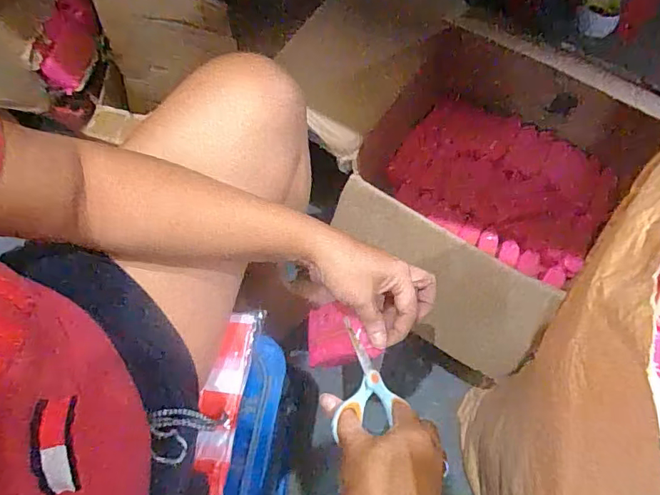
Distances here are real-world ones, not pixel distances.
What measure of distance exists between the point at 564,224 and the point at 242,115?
1.895ft

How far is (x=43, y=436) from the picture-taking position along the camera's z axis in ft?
0.83

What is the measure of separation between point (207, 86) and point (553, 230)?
2.003 ft

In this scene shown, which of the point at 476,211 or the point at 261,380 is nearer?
the point at 261,380

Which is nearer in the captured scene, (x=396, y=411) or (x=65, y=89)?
(x=396, y=411)

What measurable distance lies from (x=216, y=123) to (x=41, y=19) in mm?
462

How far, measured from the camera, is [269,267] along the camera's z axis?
0.74 m

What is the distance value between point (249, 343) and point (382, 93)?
1.412 ft

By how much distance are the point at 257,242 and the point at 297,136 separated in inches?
5.56

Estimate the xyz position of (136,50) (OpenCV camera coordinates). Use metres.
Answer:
(-0.305, -0.311, 0.758)

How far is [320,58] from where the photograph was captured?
2.342 ft

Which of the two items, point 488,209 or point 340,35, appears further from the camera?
point 488,209

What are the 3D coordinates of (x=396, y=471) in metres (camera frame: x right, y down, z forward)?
(0.046, 0.154, 0.332)

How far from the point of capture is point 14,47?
0.71 metres

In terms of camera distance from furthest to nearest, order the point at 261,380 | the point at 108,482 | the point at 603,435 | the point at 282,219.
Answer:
the point at 261,380 > the point at 282,219 > the point at 108,482 > the point at 603,435

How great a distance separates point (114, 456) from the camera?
0.31 metres

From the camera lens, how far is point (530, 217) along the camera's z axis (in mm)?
806

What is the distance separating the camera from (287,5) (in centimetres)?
65.2

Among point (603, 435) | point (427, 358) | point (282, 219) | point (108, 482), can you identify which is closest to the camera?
point (603, 435)

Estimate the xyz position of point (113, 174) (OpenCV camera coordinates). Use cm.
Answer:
(-17.2, -5.8, 38.0)

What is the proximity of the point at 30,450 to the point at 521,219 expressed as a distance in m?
0.75

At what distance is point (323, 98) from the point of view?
769mm

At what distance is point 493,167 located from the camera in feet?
2.79
